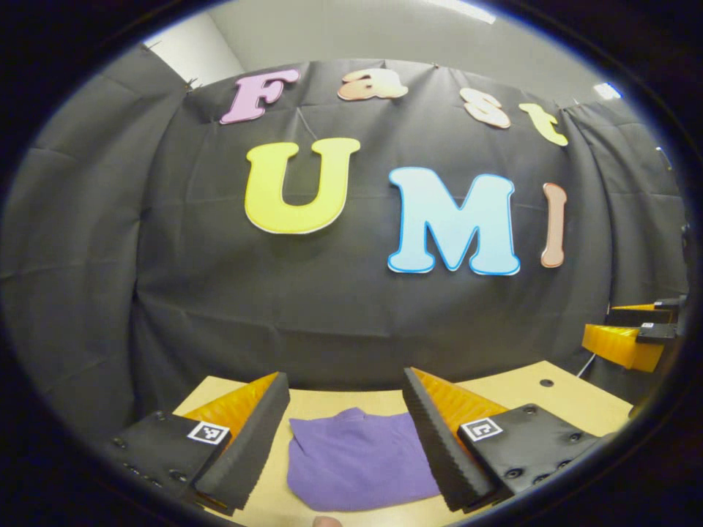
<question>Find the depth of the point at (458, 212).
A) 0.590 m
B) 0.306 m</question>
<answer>A</answer>
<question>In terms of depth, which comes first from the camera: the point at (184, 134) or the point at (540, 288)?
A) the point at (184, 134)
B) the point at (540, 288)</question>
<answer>B</answer>
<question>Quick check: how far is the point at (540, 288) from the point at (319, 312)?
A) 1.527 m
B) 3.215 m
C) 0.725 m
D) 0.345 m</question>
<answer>C</answer>
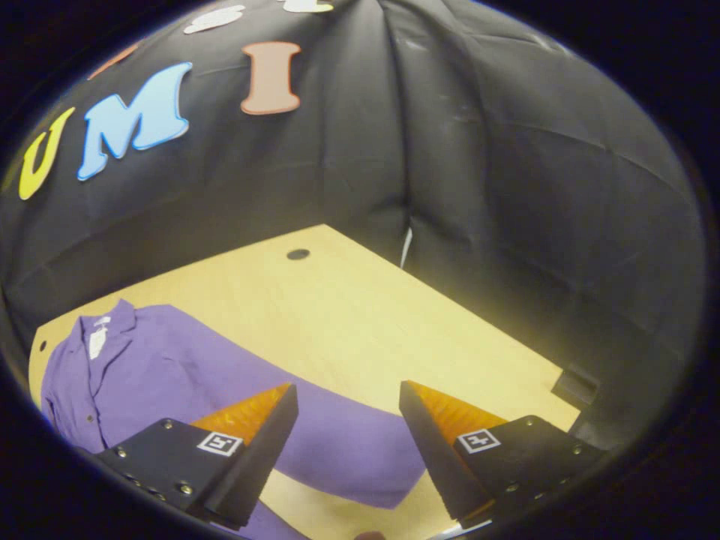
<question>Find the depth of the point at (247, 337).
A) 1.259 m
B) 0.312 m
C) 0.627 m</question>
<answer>B</answer>
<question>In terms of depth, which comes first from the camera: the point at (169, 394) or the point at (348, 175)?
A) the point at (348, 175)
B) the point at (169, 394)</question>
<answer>B</answer>
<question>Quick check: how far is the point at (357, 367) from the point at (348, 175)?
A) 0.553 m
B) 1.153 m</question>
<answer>A</answer>
